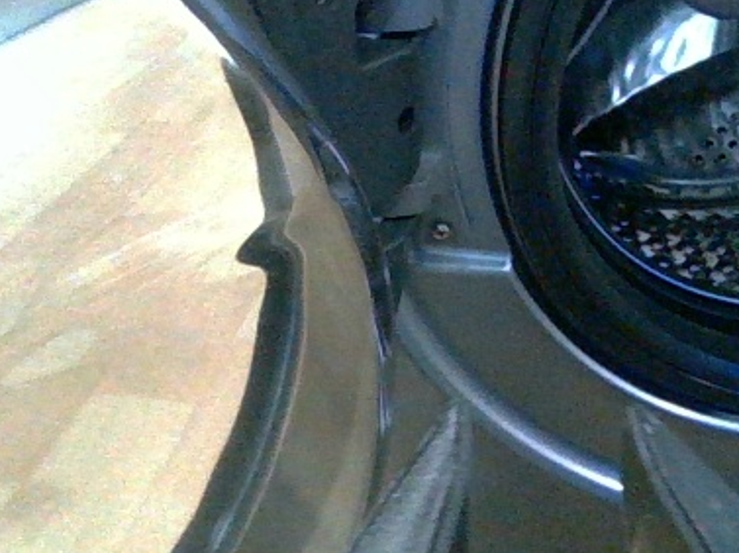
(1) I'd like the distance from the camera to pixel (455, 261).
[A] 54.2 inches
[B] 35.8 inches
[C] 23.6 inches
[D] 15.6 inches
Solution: D
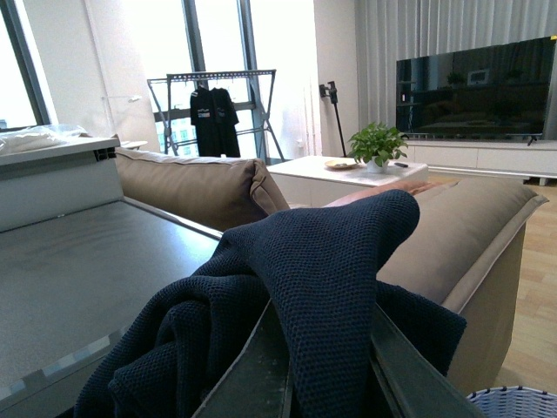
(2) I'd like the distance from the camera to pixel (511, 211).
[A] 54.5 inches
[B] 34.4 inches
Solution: B
